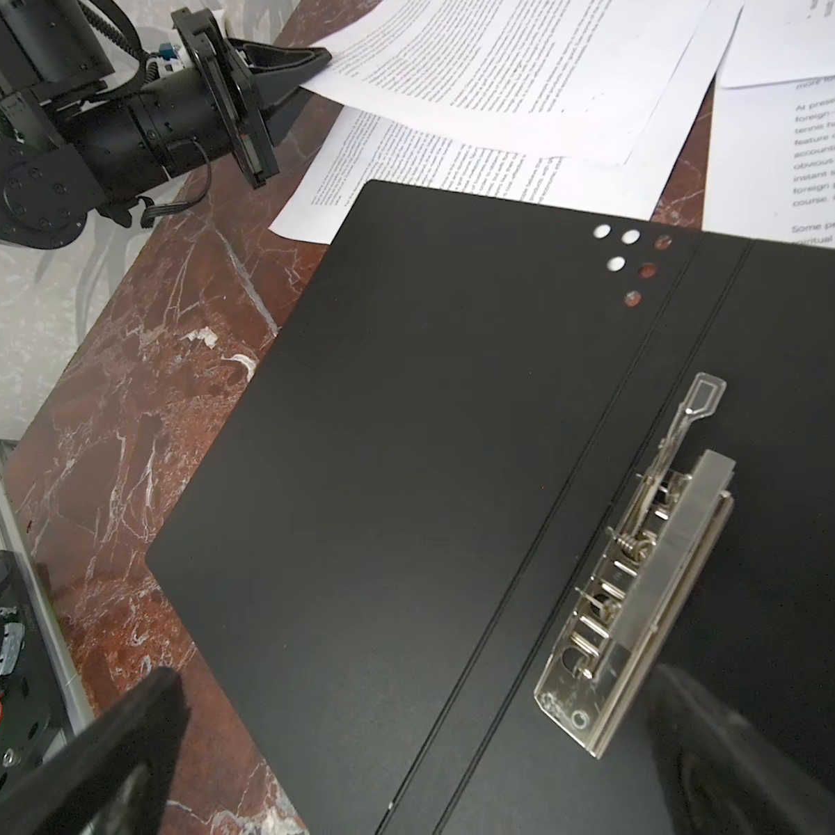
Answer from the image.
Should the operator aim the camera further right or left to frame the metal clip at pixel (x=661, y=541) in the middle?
Right
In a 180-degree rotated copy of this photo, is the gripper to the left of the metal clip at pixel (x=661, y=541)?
No
